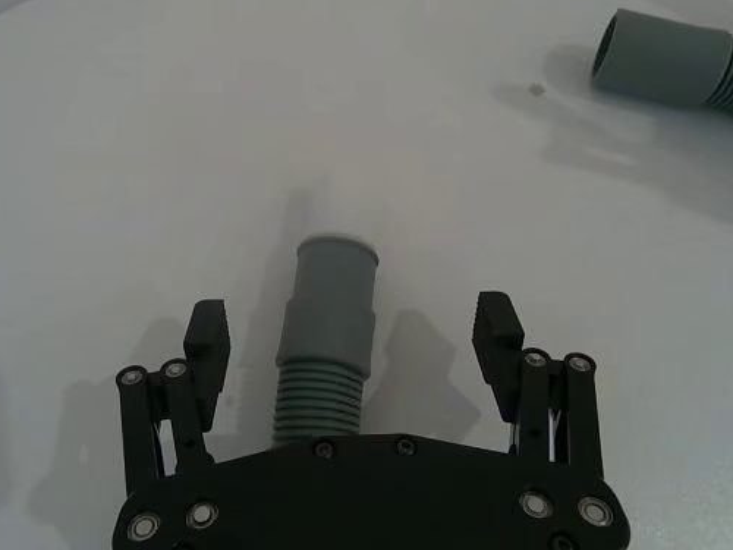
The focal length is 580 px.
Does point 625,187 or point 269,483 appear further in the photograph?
point 625,187

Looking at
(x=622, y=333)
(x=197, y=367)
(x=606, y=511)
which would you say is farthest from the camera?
(x=622, y=333)

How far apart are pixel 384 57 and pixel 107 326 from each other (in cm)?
15.7

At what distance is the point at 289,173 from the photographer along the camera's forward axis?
226mm

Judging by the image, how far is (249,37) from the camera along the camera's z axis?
25.2 centimetres

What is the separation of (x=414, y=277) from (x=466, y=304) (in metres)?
0.021

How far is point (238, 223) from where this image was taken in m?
0.218

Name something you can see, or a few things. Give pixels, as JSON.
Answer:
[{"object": "cuff", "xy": [339, 261]}]

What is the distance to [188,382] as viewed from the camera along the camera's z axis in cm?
14.5

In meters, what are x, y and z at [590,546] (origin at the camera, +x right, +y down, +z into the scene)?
(0.036, 0.044, 0.098)

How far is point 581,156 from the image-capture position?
23.7 centimetres

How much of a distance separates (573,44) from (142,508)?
0.838 ft

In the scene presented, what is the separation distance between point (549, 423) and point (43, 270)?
0.592ft

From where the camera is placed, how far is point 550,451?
0.434ft

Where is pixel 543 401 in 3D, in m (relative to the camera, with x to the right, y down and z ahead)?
(0.041, 0.029, 0.139)

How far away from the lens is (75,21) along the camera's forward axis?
253 mm

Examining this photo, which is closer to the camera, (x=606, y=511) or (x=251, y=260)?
(x=606, y=511)

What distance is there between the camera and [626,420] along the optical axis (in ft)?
0.636
